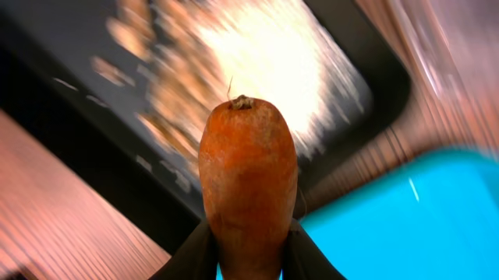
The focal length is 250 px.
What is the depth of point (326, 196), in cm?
20.0
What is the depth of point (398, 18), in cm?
16.0
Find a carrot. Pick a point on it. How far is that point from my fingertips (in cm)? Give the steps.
Where the fingertips would meet: at (248, 230), depth ≈ 9.5 cm
Carrot: at (248, 166), depth ≈ 6.6 cm
Ahead = object depth - fingertip depth = 6.6 - 9.5 = -2.9 cm
Right of the fingertips ≈ 0.0 cm
Down from the fingertips ≈ -2.7 cm
Total distance = sqrt(ahead^2 + right^2 + down^2) = sqrt((-2.9)^2 + 0.0^2 + (-2.7)^2) = 4.0 cm
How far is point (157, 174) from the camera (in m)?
0.202
